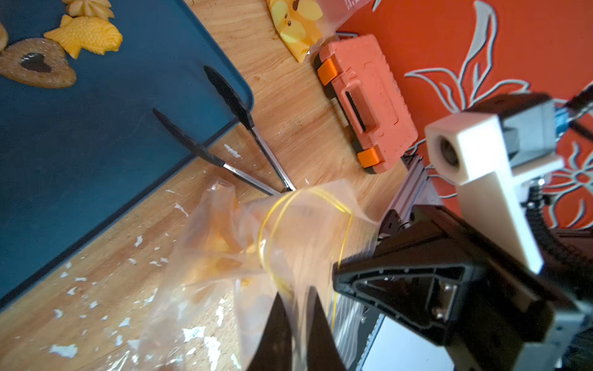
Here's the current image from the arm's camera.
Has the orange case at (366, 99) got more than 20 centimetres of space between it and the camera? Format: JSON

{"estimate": true}

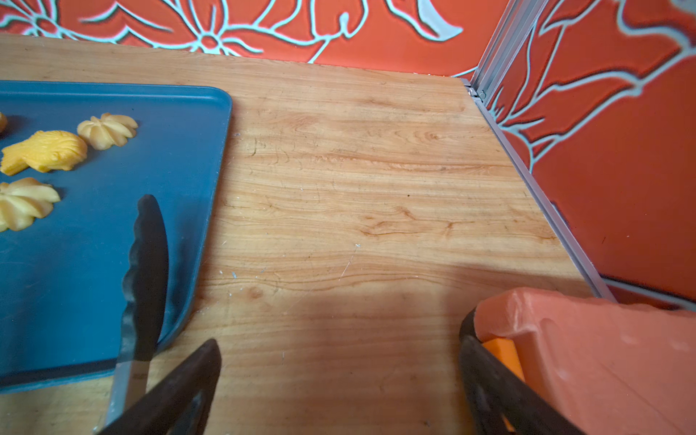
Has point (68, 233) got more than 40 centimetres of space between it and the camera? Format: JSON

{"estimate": false}

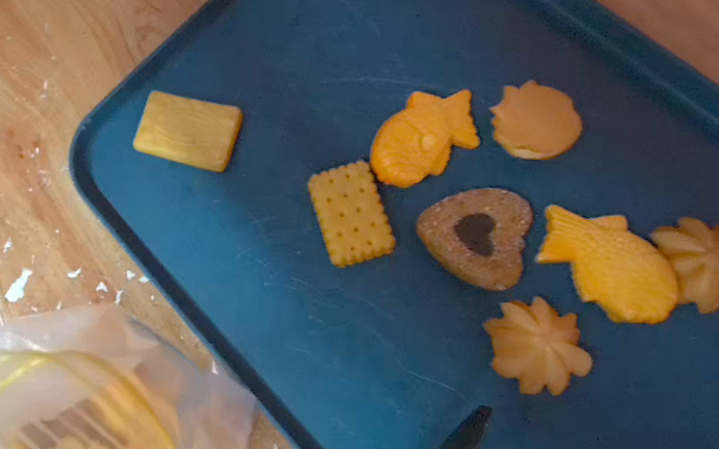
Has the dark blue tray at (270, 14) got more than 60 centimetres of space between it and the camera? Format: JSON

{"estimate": false}

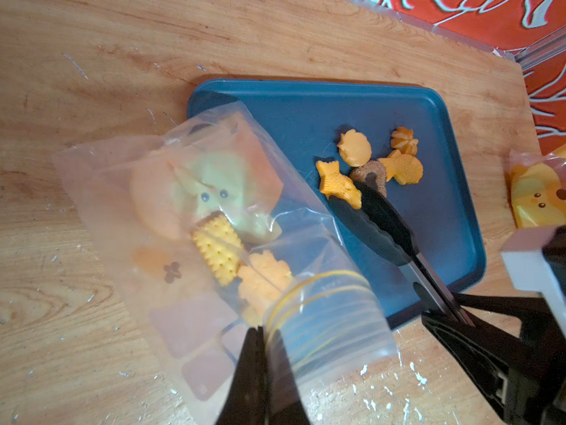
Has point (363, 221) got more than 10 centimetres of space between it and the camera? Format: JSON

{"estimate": true}

